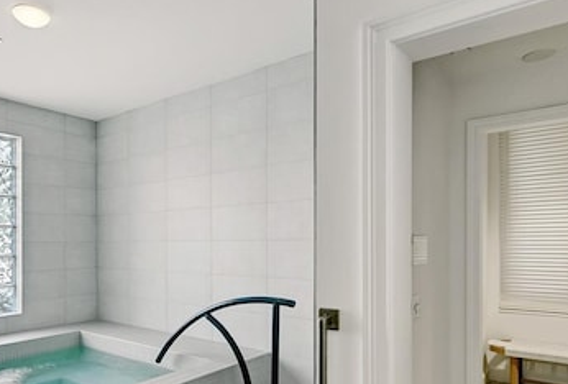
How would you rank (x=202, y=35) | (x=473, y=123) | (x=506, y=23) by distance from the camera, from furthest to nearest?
(x=202, y=35) > (x=473, y=123) > (x=506, y=23)

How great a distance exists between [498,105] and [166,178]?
309 cm

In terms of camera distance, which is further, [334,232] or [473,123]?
[473,123]

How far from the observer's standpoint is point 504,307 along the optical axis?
15.3 ft

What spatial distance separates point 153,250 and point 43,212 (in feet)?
4.30

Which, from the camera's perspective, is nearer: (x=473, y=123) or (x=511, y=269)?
(x=473, y=123)

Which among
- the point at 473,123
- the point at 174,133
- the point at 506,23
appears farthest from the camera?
the point at 174,133

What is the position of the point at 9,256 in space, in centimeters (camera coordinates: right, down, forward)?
(-291, 69, 437)

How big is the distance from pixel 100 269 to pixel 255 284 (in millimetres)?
2378

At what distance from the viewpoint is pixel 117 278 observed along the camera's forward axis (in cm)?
492

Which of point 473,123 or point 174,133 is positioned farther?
point 174,133

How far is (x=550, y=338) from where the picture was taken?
439 centimetres

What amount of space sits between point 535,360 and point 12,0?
5051 mm

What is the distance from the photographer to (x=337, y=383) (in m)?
1.44

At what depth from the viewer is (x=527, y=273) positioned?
15.2 feet

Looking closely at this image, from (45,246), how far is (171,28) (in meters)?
2.89

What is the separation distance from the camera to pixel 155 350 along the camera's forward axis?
12.4 ft

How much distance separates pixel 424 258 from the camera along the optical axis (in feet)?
6.83

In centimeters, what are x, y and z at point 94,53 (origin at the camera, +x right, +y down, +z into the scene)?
(-152, -108, 353)

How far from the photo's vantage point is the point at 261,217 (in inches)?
150

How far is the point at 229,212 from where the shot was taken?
13.2 ft

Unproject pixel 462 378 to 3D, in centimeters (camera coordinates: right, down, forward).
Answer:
(97, 104, 249)

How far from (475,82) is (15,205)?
436 cm
